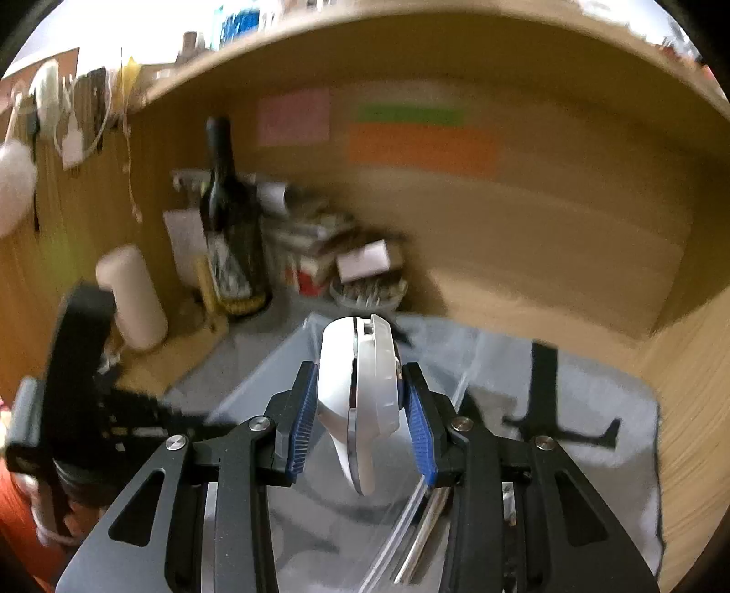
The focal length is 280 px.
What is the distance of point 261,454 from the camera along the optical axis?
69 millimetres

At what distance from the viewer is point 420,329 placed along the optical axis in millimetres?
370

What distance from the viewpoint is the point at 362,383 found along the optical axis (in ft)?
0.35

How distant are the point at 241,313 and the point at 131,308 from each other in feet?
0.56

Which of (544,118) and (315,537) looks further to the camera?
(544,118)

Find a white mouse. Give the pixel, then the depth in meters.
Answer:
(360, 397), 0.103 meters

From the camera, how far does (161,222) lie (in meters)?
0.37

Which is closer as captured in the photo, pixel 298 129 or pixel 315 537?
pixel 315 537

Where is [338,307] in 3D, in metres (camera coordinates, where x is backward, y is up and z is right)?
(-0.372, -0.007, -0.025)

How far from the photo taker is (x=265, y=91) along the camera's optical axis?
0.35 metres

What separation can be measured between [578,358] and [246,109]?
667 millimetres

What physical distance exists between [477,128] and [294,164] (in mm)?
289

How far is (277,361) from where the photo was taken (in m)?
0.24

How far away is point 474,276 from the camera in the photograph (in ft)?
1.25

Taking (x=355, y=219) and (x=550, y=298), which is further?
(x=355, y=219)

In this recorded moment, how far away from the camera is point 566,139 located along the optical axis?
0.22 metres

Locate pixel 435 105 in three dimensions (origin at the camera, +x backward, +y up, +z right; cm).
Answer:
(-28.2, 24.8, 9.8)

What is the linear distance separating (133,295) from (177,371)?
12.4 cm
